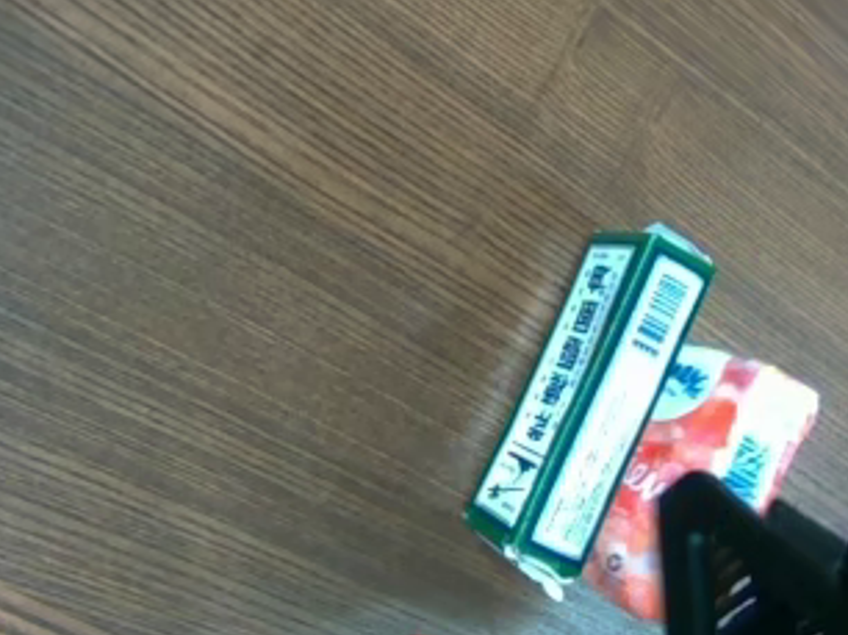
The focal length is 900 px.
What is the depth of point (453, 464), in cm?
26.1
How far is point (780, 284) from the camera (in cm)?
30.7
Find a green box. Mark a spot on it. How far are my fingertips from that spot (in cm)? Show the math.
Where the fingertips would meet: pixel (397, 551), depth ≈ 9.5 cm
Green box: pixel (536, 508), depth ≈ 23.5 cm
Ahead = object depth − fingertip depth = 23.5 − 9.5 = 14.0 cm
Right of the fingertips ≈ 3.5 cm
Down from the fingertips ≈ 3.8 cm
Total distance = √(ahead² + right² + down²) = √(14.0² + 3.5² + 3.8²) = 14.9 cm
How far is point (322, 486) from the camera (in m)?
0.247
